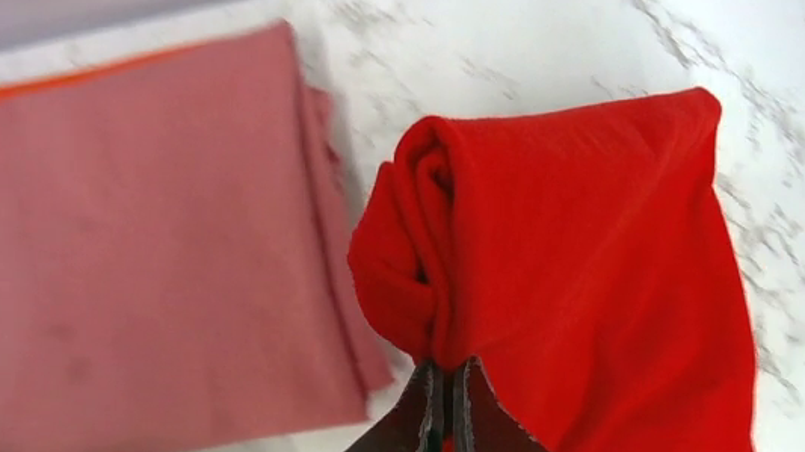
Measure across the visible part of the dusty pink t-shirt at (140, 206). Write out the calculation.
True span ≈ 21.7 cm
Opposite edges: (116, 63), (183, 450)
Apparent span = √((183 - 116)² + (450 - 63)²) = 393 px
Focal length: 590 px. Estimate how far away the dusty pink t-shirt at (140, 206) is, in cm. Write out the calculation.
Depth = focal length × true span / apparent span = 590 × 21.7 / 393 = 32.6 cm
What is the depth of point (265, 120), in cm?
30.8
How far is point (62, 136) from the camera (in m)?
0.32
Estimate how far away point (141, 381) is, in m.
0.30
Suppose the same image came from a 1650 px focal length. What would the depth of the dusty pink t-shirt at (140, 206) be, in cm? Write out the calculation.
Depth = focal length × true span / apparent span = 1650 × 21.7 / 393 = 91.1 cm
